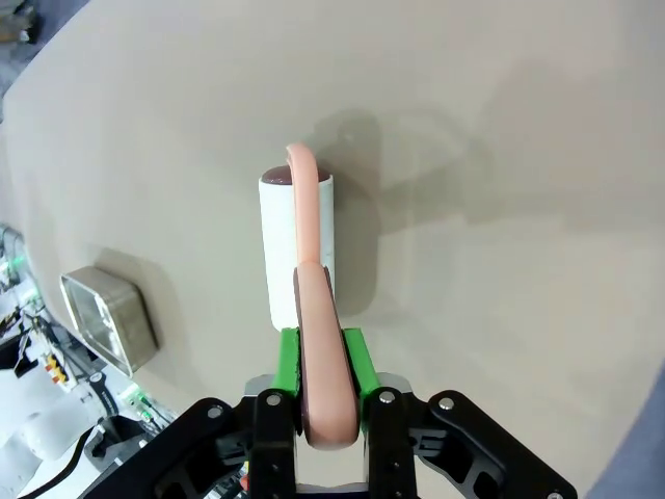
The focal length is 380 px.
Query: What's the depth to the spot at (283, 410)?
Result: Roughly 10.2 centimetres.
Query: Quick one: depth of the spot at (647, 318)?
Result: Roughly 16.3 centimetres.
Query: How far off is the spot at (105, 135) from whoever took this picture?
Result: Roughly 36.7 centimetres.
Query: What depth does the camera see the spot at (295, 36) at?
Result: Roughly 21.4 centimetres.
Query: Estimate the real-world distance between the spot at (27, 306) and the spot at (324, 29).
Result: Roughly 202.8 centimetres.
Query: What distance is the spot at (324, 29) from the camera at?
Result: Roughly 20.3 centimetres.
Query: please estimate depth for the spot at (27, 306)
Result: Roughly 145.4 centimetres.
